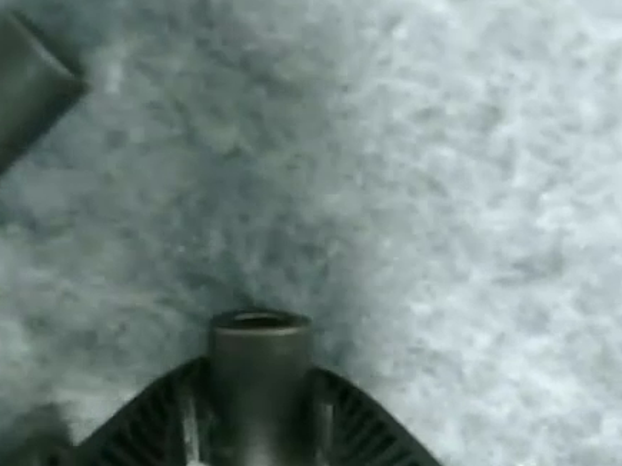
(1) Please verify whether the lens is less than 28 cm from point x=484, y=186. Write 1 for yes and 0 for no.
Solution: 1
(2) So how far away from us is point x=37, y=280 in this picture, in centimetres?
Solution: 11.1 cm.
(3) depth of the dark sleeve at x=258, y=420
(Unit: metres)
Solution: 0.103 m from the camera.
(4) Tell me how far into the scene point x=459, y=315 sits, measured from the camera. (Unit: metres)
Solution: I'd estimate 0.116 m.
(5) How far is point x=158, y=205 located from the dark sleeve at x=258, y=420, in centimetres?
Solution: About 4.0 cm, straight-line.
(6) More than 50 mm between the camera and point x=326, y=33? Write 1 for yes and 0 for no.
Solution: 1
